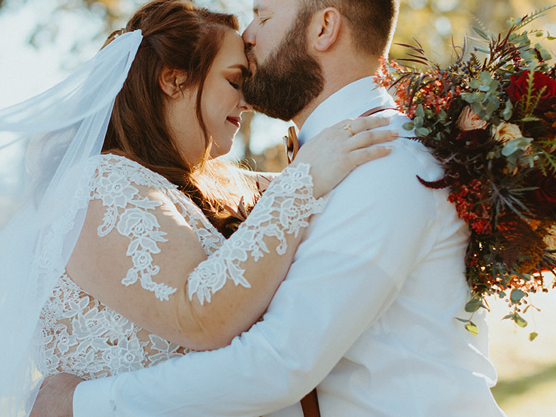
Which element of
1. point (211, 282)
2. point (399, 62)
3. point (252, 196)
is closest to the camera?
point (211, 282)

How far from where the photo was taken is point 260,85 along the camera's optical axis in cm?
313

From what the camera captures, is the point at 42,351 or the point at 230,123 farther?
the point at 230,123

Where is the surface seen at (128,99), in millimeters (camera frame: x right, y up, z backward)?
(-558, 409, -2899)

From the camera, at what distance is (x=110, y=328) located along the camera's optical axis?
2.52 meters

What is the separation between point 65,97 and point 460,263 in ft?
4.71

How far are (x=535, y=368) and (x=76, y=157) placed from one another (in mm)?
11412

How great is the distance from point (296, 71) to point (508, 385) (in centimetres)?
963

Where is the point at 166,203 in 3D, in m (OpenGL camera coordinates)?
(-0.36, 0.02, -2.53)

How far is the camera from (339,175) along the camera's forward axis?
8.10ft

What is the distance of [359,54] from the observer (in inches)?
122

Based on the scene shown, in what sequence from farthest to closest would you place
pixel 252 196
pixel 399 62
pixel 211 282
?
pixel 252 196 → pixel 399 62 → pixel 211 282

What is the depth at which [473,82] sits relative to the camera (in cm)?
242

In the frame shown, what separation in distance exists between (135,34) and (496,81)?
1277mm

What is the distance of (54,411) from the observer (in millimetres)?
2460

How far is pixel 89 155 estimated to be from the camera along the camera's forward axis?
2597 millimetres

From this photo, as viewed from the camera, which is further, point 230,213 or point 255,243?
point 230,213

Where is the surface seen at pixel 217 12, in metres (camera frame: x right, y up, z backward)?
(-0.24, 0.78, -3.12)

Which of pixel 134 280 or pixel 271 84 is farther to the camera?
pixel 271 84

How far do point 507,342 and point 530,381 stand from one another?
232 centimetres

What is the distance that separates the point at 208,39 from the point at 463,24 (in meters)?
13.4

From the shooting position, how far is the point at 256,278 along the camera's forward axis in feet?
7.63

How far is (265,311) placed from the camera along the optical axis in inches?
94.7
